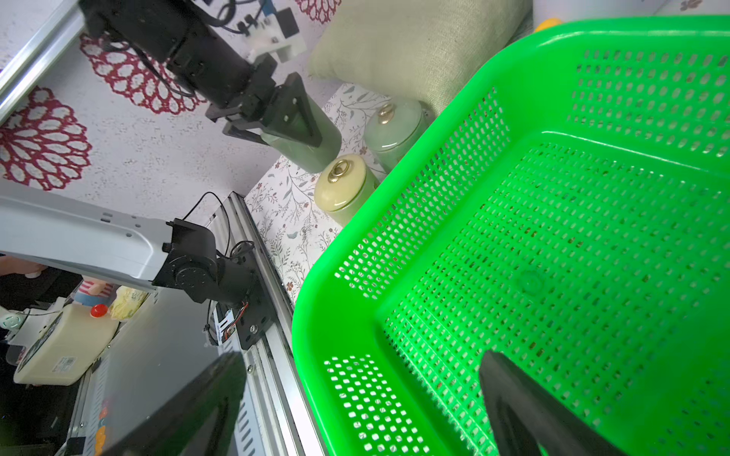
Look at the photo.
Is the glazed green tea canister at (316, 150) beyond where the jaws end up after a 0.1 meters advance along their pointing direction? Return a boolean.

true

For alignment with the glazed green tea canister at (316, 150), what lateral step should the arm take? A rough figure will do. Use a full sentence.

The side-to-side move that centers the gripper on the glazed green tea canister at (316, 150) is 0.06 meters left.

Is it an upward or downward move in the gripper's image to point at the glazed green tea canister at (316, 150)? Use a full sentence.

To aim directly at the glazed green tea canister at (316, 150), the end effector must shift, in its own camera frame, up.

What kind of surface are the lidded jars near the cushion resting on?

They are on a pale surface with a grey leafy, floral pattern.

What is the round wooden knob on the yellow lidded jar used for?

The knob looks metallic gold, not wooden.

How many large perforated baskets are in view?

There is one large perforated basket.

